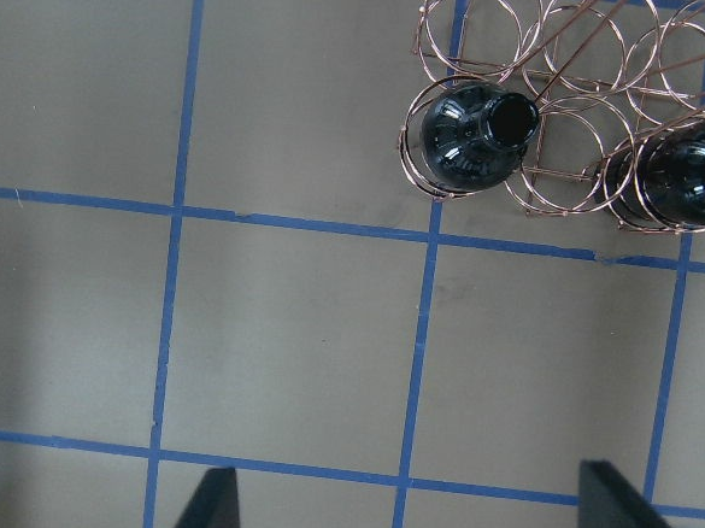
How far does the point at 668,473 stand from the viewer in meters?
0.528

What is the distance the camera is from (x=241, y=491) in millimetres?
547

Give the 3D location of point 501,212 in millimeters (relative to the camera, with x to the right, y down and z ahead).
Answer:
(140, -48, 520)

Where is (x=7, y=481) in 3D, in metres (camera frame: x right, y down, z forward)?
(-0.342, 0.216, 0.557)

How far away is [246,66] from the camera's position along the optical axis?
0.522 meters

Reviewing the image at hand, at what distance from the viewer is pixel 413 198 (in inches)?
20.58

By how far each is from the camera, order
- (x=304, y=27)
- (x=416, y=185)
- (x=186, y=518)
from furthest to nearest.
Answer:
(x=304, y=27), (x=416, y=185), (x=186, y=518)

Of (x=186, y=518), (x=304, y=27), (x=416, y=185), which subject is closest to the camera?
(x=186, y=518)

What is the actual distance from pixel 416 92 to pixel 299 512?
41.9 cm

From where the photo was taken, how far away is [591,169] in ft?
1.683

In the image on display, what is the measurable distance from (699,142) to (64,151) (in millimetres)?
531

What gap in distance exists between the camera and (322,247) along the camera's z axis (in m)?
0.529

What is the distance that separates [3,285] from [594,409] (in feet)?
1.909

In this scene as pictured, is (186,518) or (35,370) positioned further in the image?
(35,370)

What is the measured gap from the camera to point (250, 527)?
548mm

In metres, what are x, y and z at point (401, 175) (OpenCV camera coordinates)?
(0.046, -0.083, 0.522)

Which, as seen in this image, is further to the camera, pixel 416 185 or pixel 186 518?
pixel 416 185

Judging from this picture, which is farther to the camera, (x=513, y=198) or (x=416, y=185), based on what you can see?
(x=513, y=198)

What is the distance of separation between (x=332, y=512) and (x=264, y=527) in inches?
2.69

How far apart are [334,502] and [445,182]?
342 millimetres

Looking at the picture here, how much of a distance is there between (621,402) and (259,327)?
0.354m

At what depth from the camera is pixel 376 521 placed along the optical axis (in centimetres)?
54.2

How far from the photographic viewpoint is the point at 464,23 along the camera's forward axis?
1.679 feet
